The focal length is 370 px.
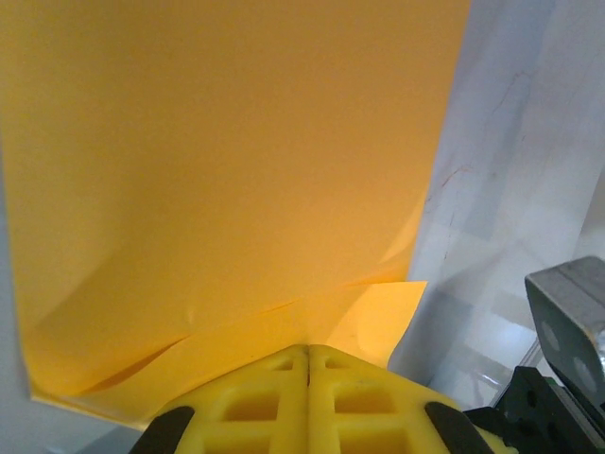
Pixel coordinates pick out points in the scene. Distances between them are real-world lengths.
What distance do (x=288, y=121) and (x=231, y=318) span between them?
39 millimetres

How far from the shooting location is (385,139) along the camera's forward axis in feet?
0.299

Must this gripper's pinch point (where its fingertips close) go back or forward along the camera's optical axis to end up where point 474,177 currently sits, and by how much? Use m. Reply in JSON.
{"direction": "forward", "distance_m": 0.052}

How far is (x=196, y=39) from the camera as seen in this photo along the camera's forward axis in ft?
0.165

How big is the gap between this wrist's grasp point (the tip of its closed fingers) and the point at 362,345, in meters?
0.023

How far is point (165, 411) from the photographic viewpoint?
2.45 inches

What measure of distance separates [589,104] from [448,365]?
0.234 m

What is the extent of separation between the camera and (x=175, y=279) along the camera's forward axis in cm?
6.0

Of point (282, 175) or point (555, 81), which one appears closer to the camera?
point (282, 175)

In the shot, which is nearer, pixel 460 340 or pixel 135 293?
pixel 135 293

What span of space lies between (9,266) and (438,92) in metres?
0.103

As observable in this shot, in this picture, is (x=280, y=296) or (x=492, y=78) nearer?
(x=280, y=296)

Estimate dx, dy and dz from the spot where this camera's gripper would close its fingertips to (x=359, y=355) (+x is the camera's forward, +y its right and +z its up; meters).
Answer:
(0.017, 0.015, -0.004)

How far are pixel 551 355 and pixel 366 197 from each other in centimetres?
10.2

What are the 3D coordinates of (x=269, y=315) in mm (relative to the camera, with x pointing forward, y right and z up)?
(79, -7, -19)

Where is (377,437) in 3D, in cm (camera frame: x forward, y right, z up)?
(5.8, 1.2, -3.3)

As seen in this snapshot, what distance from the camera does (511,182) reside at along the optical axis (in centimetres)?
18.6

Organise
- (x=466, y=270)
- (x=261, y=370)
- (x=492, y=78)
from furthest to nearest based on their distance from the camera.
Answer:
(x=466, y=270), (x=492, y=78), (x=261, y=370)

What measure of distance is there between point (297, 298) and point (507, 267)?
0.651 feet

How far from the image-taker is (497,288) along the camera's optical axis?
23.0 cm

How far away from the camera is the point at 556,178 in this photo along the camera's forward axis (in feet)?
0.880

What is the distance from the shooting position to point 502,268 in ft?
0.733

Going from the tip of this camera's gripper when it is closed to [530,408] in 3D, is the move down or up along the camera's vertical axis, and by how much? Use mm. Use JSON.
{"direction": "down", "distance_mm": 40}

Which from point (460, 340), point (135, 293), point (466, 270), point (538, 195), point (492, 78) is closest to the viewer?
point (135, 293)

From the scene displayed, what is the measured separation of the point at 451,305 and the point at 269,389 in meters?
0.125

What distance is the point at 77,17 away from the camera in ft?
0.136

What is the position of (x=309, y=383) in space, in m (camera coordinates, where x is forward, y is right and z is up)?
(0.071, 0.001, -0.030)
